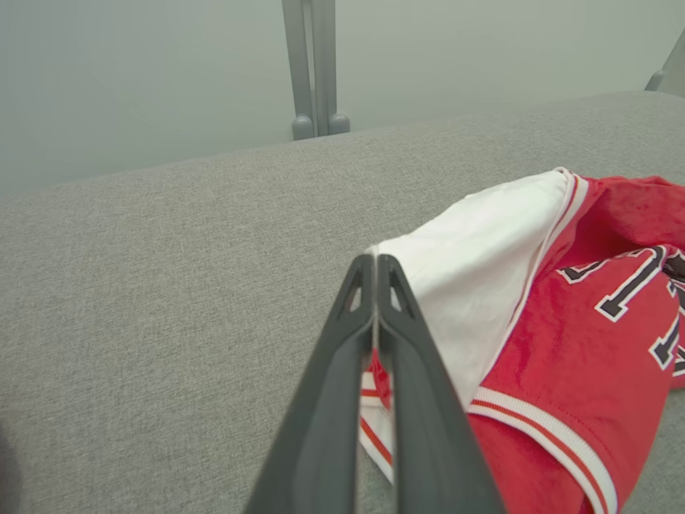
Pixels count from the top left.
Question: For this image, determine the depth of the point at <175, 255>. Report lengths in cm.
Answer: The point at <175, 255> sits about 26.4 centimetres away.

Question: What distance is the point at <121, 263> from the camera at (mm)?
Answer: That's 260 millimetres.

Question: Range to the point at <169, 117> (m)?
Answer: 0.604 metres, roughly.

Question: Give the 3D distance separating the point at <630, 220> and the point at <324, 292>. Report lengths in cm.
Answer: They're about 19.9 centimetres apart.

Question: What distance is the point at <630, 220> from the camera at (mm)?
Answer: About 208 millimetres.

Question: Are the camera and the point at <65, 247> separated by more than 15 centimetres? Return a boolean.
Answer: true

